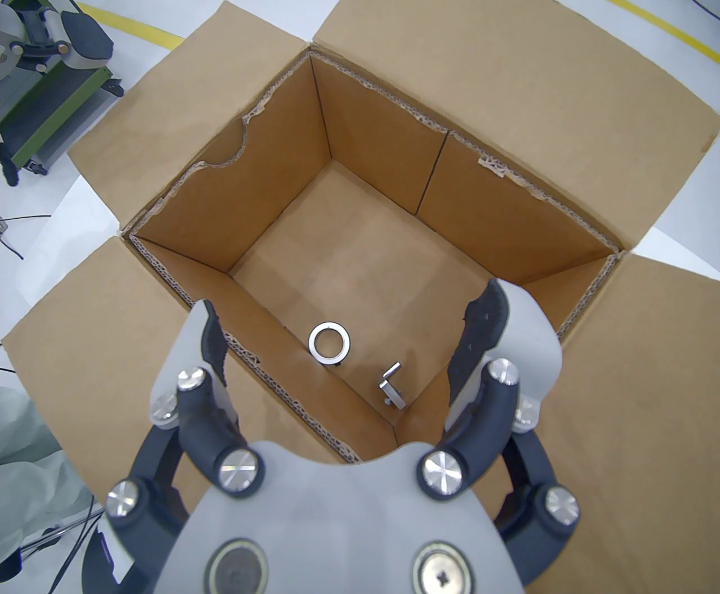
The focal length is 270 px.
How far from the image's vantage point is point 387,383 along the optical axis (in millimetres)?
304

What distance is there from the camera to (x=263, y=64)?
0.743ft

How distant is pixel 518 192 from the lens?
19.4 centimetres

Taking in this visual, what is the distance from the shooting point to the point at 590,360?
15.0 cm

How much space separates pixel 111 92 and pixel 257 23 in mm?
1633

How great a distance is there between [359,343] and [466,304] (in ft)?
0.462

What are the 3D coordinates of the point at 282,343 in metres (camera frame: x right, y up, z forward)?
(-0.067, -0.058, 0.274)

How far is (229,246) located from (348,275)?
0.486ft

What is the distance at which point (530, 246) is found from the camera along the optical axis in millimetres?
231

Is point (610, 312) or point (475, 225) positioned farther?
point (475, 225)

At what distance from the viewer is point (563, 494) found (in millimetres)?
58

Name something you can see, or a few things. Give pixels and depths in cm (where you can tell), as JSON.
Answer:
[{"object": "flat ring", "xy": [330, 342]}, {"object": "small bent bracket", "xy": [395, 396], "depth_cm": 30.2}]

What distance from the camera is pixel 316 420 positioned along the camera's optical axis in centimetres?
18.0

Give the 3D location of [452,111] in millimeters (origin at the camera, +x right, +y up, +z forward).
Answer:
(79, 133, 194)

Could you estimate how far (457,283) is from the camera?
0.330 m

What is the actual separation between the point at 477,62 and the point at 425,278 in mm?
216

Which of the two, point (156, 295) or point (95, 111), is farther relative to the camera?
point (95, 111)

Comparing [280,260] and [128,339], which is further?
[280,260]
